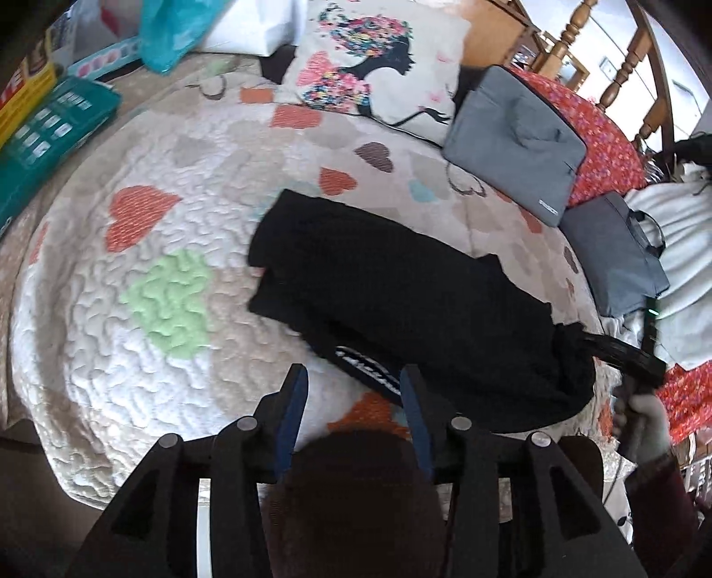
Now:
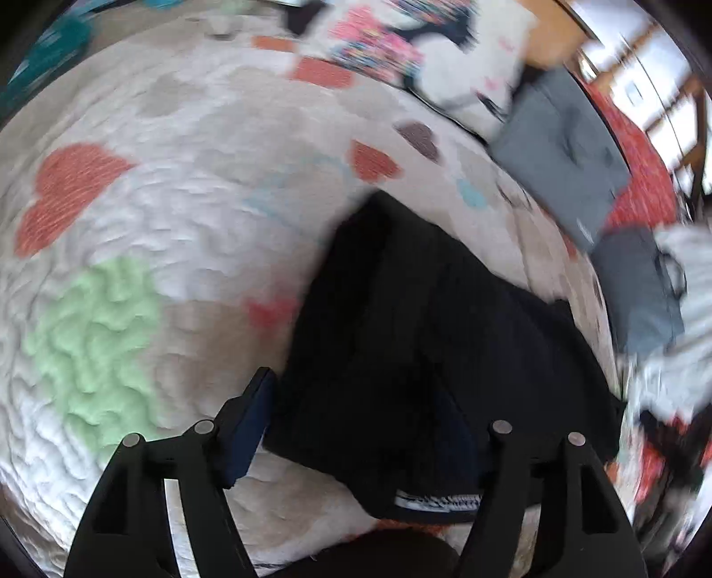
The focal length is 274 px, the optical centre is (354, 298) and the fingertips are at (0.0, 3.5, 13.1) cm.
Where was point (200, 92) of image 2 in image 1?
[211, 146]
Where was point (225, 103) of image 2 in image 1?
[230, 153]
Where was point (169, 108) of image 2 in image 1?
[194, 160]
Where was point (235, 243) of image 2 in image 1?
[249, 238]
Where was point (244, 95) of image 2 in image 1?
[241, 145]
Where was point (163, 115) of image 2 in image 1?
[191, 166]
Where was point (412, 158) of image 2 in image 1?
[368, 173]
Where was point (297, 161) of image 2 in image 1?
[282, 188]
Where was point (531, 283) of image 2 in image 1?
[474, 252]
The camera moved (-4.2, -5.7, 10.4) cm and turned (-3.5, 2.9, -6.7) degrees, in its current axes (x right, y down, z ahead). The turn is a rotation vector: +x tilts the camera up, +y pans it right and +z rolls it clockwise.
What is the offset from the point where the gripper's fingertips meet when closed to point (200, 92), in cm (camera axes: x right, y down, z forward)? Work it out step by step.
Match in image 1: (211, 146)
Lens distortion: too large to triangulate
Depth ≈ 16.8 cm
Right of the camera ≈ -14.2 cm
Down from the camera ≈ -19.1 cm
Offset = (right, down, depth) − fingertips = (-14.2, -19.1, 16.8) − (0.0, 3.5, 13.1) = (-14.2, -22.6, 3.7) cm
Would closing now pinch that exact spot? no
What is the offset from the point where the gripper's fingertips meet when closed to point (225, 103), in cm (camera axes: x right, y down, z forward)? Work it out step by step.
Match in image 1: (230, 153)
Lens distortion: too large to triangulate
Depth ≈ 17.8 cm
Right of the camera ≈ -11.5 cm
Down from the camera ≈ -17.4 cm
Offset = (right, down, depth) − fingertips = (-11.5, -17.4, 17.8) − (0.0, 3.5, 13.1) = (-11.5, -20.9, 4.7) cm
Would closing now pinch that exact spot? no
